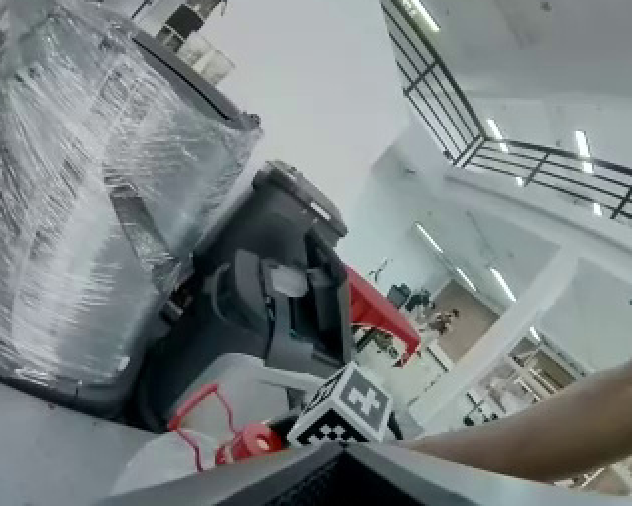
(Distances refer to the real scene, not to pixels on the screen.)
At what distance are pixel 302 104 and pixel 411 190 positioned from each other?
4.150 meters

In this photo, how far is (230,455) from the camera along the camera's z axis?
1.010ft

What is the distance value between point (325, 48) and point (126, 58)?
6.198ft

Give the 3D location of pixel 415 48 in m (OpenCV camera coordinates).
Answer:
(1.298, -2.867, 3.710)

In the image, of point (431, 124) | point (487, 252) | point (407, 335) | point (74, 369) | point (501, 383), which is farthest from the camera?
point (487, 252)

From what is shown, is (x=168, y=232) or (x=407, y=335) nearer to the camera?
(x=168, y=232)

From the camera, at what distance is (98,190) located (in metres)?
0.572

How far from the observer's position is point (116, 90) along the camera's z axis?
20.38 inches

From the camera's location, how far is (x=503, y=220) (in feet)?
10.877

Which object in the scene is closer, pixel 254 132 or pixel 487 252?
pixel 254 132

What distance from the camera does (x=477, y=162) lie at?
15.159ft

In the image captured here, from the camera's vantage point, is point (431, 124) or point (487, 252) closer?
point (431, 124)

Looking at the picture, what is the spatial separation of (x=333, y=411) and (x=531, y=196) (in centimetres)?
379.4

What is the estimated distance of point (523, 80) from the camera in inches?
172.41

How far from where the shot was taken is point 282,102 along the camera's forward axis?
2.079 meters

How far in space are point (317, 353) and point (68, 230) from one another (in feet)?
2.453

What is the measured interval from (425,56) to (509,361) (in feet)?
13.733

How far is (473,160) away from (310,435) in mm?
5424

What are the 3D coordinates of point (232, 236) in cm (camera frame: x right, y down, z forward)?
(-43.7, -9.3, 156.7)

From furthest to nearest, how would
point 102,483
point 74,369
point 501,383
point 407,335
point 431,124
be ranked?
1. point 431,124
2. point 501,383
3. point 407,335
4. point 74,369
5. point 102,483

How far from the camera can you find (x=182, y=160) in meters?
0.639

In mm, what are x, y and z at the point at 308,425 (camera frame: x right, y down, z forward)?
(-10, 157, 246)

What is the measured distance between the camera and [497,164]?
4.407 metres
